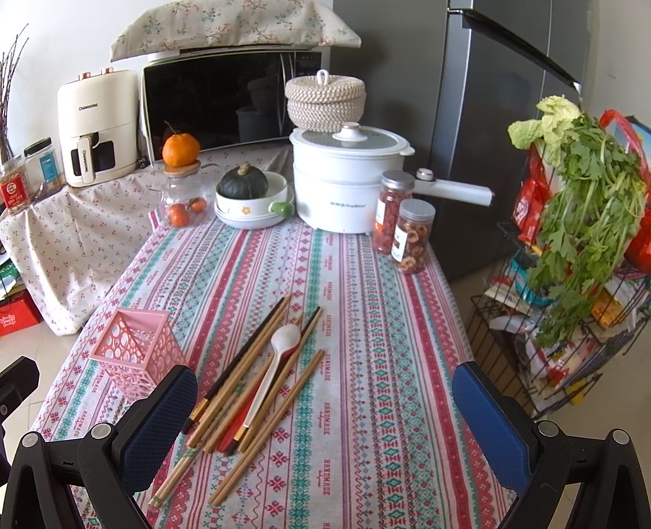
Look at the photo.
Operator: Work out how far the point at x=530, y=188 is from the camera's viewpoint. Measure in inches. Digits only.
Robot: 16.4
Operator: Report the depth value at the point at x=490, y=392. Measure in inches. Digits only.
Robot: 3.3
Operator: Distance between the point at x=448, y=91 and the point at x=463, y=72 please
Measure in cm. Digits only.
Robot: 6.5
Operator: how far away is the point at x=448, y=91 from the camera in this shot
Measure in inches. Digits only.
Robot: 22.3
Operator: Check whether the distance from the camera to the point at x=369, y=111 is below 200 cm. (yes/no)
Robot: Yes
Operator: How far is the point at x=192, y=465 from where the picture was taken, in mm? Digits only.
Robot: 249
